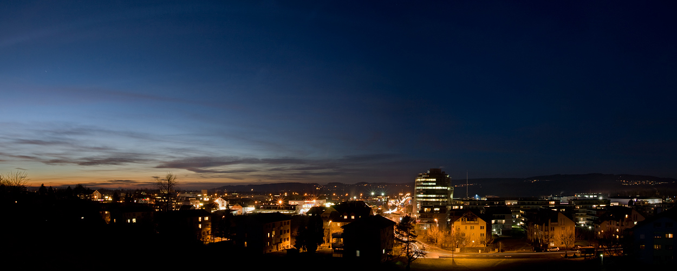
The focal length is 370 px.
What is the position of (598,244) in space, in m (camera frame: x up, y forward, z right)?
(-13.65, 46.34, 32.56)

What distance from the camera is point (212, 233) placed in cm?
5253

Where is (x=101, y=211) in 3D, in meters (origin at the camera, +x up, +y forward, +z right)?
(-11.64, 57.06, -36.59)

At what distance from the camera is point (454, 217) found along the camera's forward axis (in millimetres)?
52281

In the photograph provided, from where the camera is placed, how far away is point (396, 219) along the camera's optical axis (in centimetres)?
7862

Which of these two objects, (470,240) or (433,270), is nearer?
(433,270)

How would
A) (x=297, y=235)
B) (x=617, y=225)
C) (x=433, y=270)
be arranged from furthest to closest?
(x=617, y=225), (x=297, y=235), (x=433, y=270)

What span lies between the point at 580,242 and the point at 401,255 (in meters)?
26.8

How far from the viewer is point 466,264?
39219 mm

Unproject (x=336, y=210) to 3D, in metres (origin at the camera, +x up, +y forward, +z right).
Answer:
(-11.45, 56.53, -0.37)

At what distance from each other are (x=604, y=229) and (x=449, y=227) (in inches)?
910

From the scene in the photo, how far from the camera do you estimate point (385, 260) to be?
40125mm

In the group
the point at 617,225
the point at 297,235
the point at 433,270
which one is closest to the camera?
the point at 433,270

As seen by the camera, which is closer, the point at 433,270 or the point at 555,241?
the point at 433,270

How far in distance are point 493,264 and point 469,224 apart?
12.2 metres

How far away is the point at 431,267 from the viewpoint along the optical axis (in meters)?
38.3

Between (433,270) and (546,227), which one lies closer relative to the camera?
(433,270)

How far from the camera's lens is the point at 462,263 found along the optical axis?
39.7 meters

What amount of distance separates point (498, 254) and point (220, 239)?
35907 millimetres

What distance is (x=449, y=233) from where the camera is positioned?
169ft

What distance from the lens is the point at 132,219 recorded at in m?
53.7

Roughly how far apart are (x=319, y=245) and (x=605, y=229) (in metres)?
43.2

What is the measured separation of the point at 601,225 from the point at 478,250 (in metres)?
24.0
